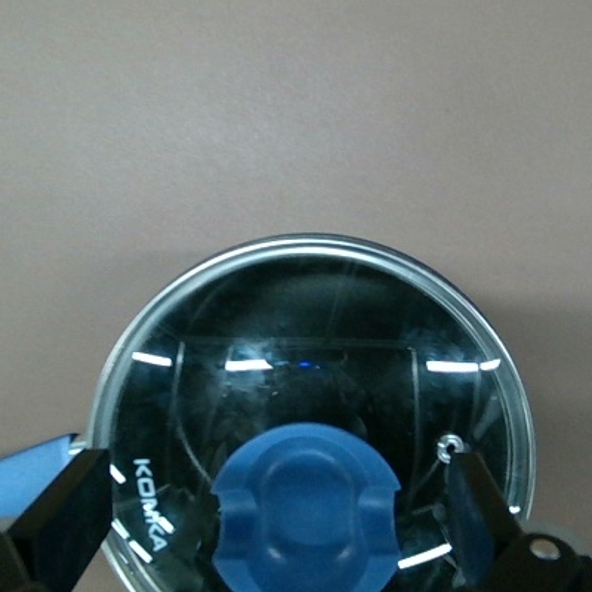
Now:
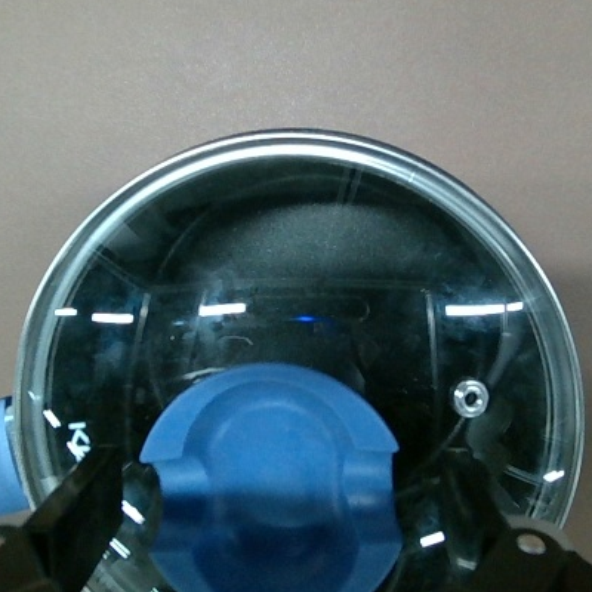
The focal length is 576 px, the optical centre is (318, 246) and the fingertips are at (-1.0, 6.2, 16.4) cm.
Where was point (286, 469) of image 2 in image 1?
[315, 502]
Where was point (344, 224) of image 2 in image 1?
[346, 297]
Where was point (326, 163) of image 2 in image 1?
[336, 258]
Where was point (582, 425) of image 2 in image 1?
[533, 467]
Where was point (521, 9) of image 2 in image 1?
[497, 122]
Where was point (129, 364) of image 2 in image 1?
[188, 414]
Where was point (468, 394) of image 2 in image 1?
[448, 445]
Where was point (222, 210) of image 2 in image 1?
[248, 283]
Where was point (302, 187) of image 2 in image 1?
[314, 268]
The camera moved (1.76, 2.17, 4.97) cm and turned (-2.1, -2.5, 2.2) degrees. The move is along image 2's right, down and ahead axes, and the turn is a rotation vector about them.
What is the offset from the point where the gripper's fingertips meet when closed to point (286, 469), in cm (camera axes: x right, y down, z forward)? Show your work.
Match in image 1: (315, 502)
Lens distortion: small
Without the rotation = (315, 502) rotated by (2.1, 2.5, -2.2) degrees = (349, 477)
Shift in x = 349 - 286 = 63 px
Pixels from centre = 349 - 318 = 31 px
Depth = (focal length * move right - pixels from centre * move ahead) / shift = (576 * 1.76 - 31 * 4.97) / 63 = (1013.76 - 154.07) / 63 = 859.69 / 63 = 13.6 cm
Right of the camera = (x - centre x) * depth / focal length = (286 - 318) * 13.6 / 576 = -0.8 cm
Down from the camera = (y - centre y) * depth / focal length = (469 - 246) * 13.6 / 576 = 5.3 cm
Offset = (right, down, depth) - fingertips = (-0.8, 5.3, 13.6) - (-1.0, 6.2, 16.4) = (0.2, -0.9, -2.8) cm
Would the fingertips close on that exact spot? maybe
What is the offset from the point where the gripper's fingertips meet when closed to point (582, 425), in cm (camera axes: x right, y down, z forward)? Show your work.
Match in image 1: (533, 467)
Lens distortion: small, but there's too little parallax to triangulate reliably
Depth by eye: about 16.8 cm
Right of the camera = (x - centre x) * depth / focal length = (582 - 318) * 16.8 / 576 = 7.7 cm
Down from the camera = (y - centre y) * depth / focal length = (425 - 246) * 16.8 / 576 = 5.2 cm
Offset = (right, down, depth) - fingertips = (7.7, 5.2, 16.8) - (-1.0, 6.2, 16.4) = (8.7, -1.0, 0.4) cm
Would the fingertips close on that exact spot? no
